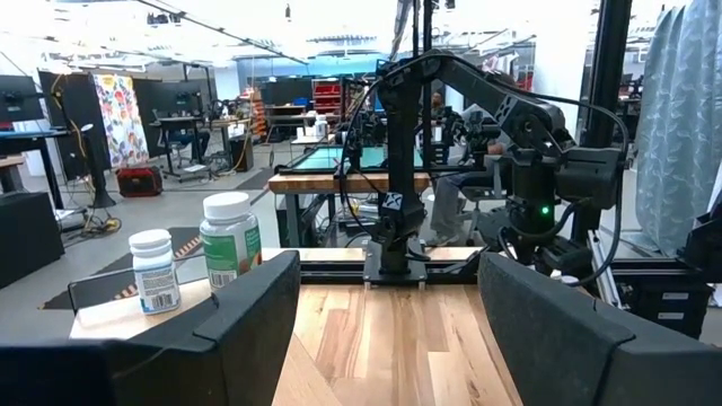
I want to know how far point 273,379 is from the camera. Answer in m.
0.083
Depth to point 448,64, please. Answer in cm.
62.9
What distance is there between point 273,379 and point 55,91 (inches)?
185.2
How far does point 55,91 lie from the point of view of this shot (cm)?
353.0
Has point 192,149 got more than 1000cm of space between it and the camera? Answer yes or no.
no
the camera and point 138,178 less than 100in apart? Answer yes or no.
no
